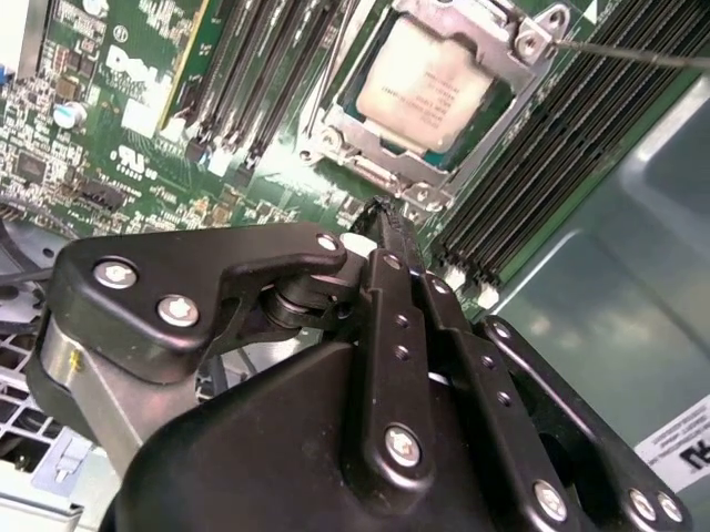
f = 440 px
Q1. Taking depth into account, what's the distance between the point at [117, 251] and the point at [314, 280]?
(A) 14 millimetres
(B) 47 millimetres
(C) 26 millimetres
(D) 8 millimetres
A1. (B) 47 millimetres

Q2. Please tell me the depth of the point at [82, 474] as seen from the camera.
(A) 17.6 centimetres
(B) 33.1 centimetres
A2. (A) 17.6 centimetres

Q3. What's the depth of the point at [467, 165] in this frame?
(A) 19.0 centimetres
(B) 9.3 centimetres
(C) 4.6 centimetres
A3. (A) 19.0 centimetres

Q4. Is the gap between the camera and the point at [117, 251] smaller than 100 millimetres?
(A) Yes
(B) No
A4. (A) Yes

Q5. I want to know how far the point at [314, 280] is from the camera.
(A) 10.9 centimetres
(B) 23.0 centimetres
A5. (A) 10.9 centimetres

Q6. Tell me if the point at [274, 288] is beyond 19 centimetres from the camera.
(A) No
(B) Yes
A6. (A) No

